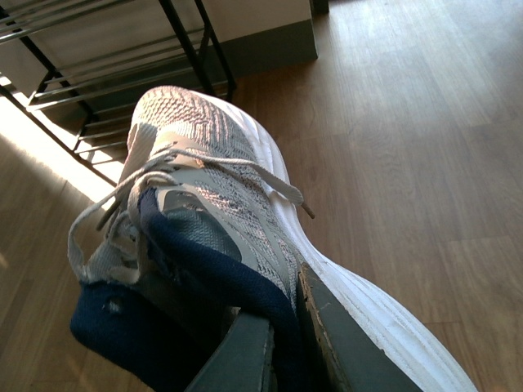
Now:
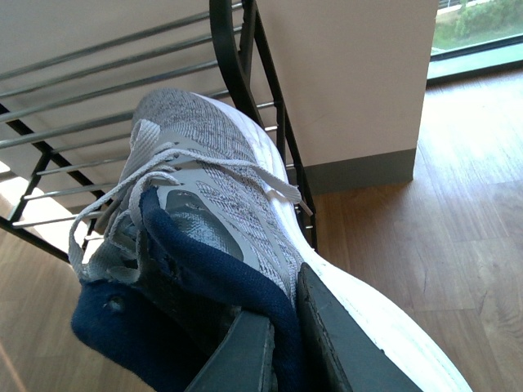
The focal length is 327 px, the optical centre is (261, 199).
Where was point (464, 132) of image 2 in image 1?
hidden
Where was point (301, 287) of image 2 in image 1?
on the gripper
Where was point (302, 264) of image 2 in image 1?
on the gripper
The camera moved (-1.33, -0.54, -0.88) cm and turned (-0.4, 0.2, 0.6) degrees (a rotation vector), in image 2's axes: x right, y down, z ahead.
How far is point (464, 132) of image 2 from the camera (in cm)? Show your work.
Same point in image 1: hidden, so can't triangulate
Estimated depth ~ 80.1 cm
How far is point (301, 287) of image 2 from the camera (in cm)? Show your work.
Same point in image 1: it moves with the camera, so can't triangulate
Estimated depth ~ 8.8 cm
